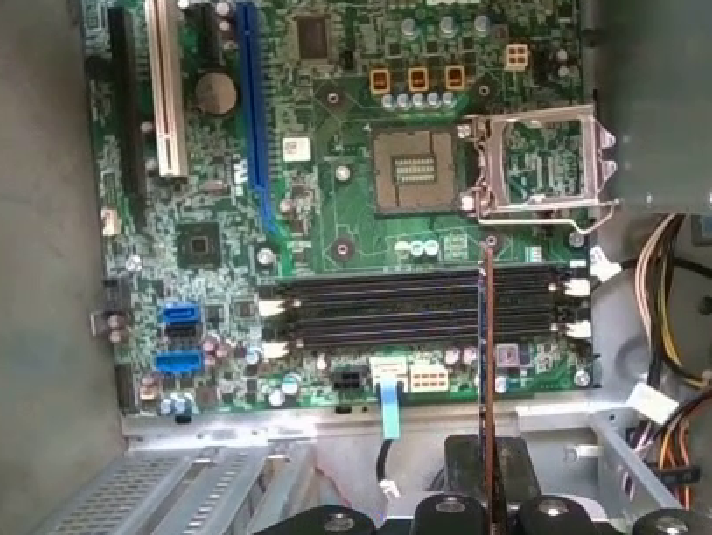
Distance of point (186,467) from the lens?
34.6 cm

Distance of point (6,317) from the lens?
28.6 cm

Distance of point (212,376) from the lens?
36.5 cm

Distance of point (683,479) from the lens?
32.2 cm

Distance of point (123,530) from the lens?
28.1 cm

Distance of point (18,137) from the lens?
30.2 cm

